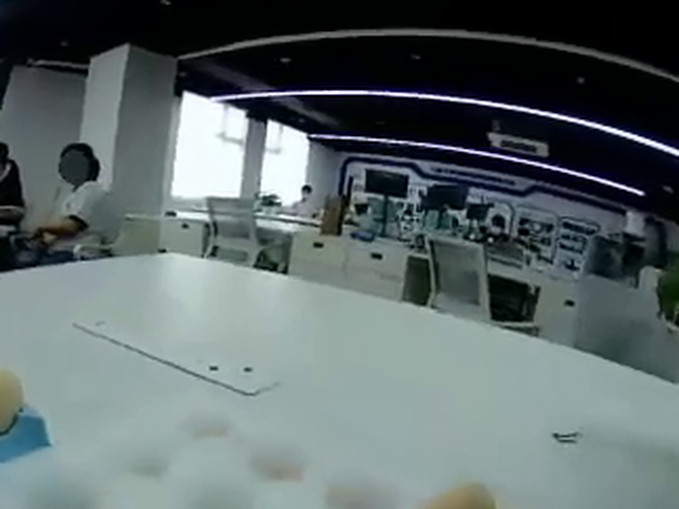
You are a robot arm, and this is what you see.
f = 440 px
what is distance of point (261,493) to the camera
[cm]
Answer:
Roughly 18 cm from the viewpoint.
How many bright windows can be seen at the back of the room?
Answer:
Two windows
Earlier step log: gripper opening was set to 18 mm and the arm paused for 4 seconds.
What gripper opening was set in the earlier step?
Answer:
The gripper opening was set to 18 mm.
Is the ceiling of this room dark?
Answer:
Yes, it's dark
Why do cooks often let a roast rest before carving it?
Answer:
Resting helps the meat hold on to its juices when it is cut.
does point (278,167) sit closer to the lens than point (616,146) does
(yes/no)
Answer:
No
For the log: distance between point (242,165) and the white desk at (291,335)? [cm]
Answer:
Just about 547 cm.
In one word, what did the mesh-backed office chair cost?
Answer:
Unknown
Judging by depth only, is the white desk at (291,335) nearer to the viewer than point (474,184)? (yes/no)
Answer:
Yes
